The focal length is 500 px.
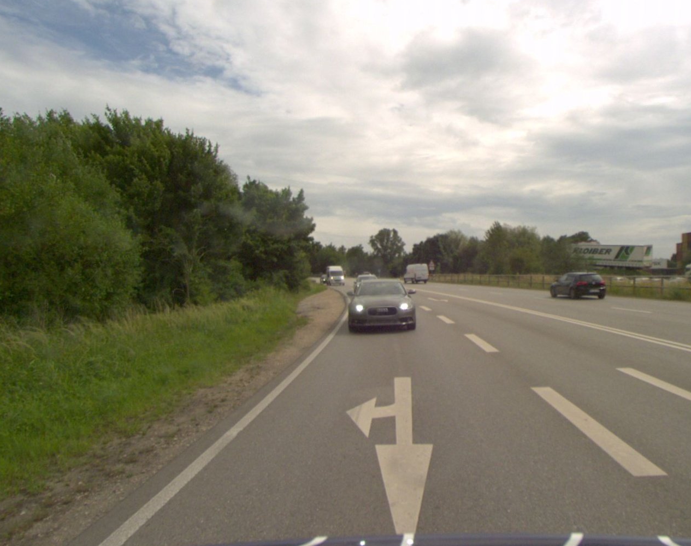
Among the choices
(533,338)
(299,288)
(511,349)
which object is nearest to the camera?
(511,349)

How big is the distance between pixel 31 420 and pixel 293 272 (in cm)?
3821

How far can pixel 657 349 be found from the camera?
9.17 metres

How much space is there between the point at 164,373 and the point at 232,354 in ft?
6.97

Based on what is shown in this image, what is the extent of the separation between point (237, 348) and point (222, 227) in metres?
14.3

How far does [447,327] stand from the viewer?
48.5ft

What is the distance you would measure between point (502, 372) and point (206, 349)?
7323 mm

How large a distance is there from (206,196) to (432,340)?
17.0 metres

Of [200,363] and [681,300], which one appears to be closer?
[200,363]

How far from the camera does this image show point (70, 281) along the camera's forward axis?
13773 millimetres

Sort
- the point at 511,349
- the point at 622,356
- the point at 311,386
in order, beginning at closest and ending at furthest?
the point at 311,386 → the point at 622,356 → the point at 511,349

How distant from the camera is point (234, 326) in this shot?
1671 centimetres

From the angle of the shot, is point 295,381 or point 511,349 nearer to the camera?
point 295,381

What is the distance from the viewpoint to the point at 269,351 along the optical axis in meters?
11.4

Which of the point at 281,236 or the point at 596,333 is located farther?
the point at 281,236

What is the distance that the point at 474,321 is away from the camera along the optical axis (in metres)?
16.1

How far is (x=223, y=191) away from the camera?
2452 centimetres

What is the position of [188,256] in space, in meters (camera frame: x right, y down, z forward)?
(-6.75, -0.67, 23.32)

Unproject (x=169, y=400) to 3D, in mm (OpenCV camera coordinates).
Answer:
(-2374, 1783, 7265)

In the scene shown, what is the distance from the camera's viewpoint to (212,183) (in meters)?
25.0

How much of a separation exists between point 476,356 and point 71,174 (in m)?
13.1

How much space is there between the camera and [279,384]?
800 centimetres

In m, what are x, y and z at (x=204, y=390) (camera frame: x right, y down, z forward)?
(-2.04, 1.77, 7.80)
